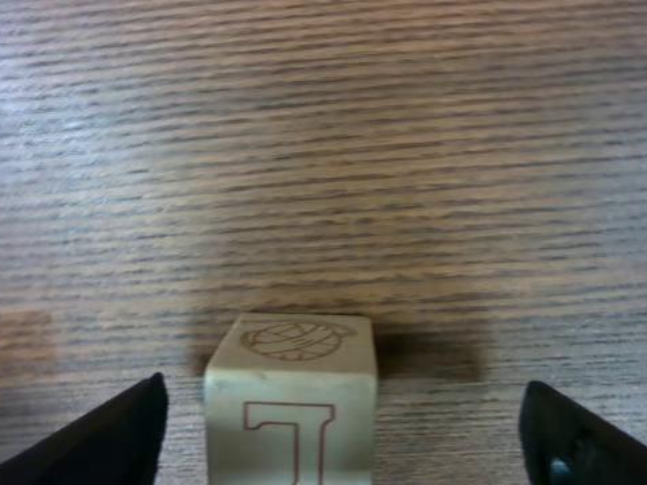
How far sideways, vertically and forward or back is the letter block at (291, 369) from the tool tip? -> Reaching the letter block at (291, 369) means the fingers travel 9 millimeters to the left, 18 millimeters up and 10 millimeters back.
